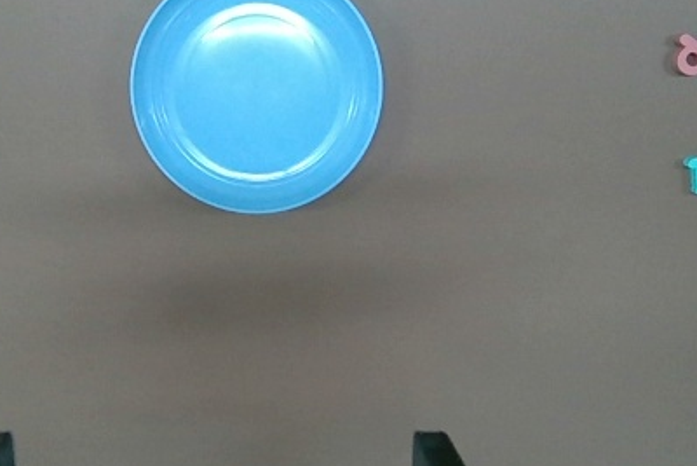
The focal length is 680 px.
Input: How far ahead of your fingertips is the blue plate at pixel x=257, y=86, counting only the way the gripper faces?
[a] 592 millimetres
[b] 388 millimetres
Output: [b]
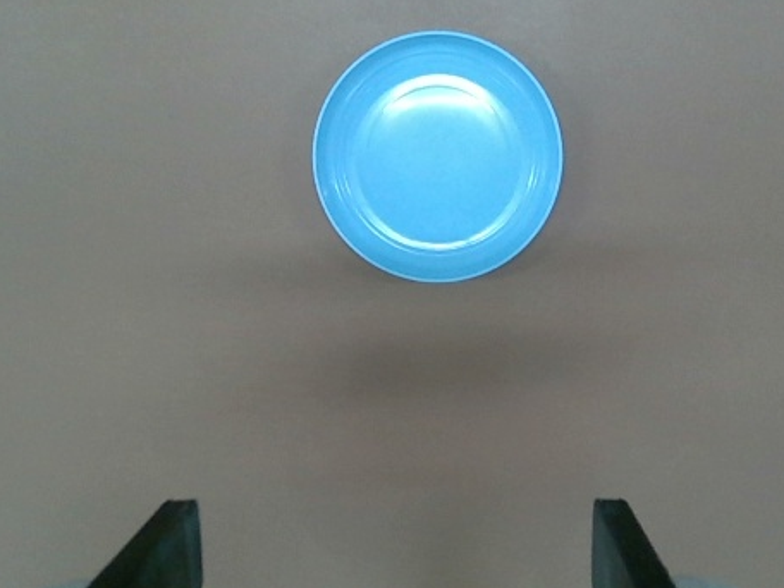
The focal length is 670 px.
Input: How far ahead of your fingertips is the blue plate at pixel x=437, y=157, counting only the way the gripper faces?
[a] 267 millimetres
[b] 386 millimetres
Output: [b]
